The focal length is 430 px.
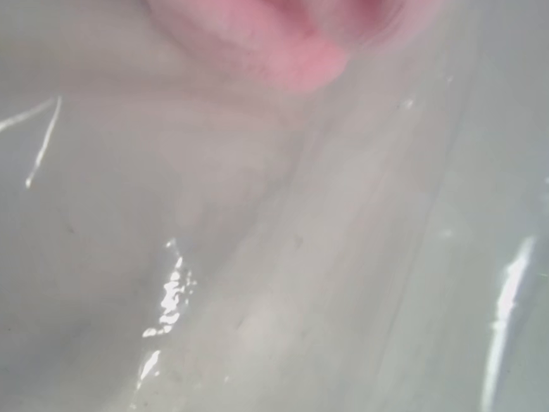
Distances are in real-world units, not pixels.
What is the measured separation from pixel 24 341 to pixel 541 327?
0.365 metres

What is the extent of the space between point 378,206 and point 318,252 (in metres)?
0.046

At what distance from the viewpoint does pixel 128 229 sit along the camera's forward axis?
0.464ft

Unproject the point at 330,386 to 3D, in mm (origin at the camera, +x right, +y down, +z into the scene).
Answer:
(23, 78, 209)

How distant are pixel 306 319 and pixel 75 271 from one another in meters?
0.107

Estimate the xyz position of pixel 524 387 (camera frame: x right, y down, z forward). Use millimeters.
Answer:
(167, 118, 347)

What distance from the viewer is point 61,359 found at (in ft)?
0.418

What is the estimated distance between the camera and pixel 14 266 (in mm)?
117

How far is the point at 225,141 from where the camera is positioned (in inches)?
6.49

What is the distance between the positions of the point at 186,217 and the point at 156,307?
3.3 centimetres

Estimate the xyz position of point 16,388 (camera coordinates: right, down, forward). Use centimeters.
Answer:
(-8.0, 5.3, 11.8)

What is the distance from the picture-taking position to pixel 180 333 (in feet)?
0.514

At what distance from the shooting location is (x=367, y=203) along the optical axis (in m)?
0.224

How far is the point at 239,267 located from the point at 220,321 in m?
0.021

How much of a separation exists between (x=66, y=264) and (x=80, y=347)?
0.027m

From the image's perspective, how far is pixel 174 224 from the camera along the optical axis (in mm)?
153

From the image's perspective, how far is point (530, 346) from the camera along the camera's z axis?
35.4cm

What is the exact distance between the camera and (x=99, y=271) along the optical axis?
0.135 meters
